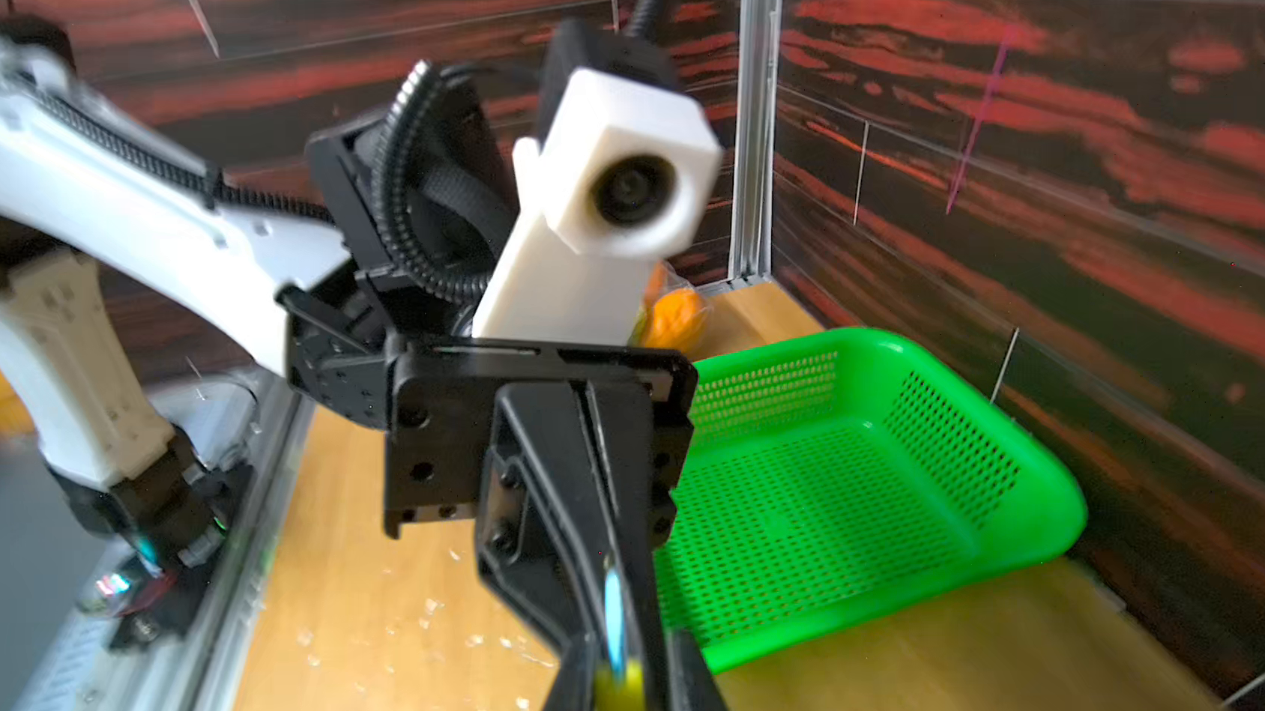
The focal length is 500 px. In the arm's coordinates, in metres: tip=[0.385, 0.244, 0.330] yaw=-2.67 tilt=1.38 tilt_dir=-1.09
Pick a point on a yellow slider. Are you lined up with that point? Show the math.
Yellow slider: at (622, 703)
Going straight down, the gripper lands at: (622, 665)
Gap right in the image ≈ 0.000 m
Gap up in the image ≈ -0.004 m
Image right, in the arm's axes = (cos(yaw), sin(yaw)) = (cos(-2.67), sin(-2.67)) = (-0.891, -0.454)
Image up, in the arm's axes = (-sin(yaw), cos(yaw)) = (0.454, -0.891)
Move = gap right · image right + gap up · image up = 0.000 · (-0.891, -0.454) + (-0.004) · (0.454, -0.891) = (-0.002, 0.004) m
New position = tip + move = (0.385, 0.244) + (-0.002, 0.004) = (0.383, 0.248) m
Length of the move = √((-0.002)² + 0.004²) = 0.004 m
Lined up (within 0.02 m)? 0.004 < 0.02, so yes
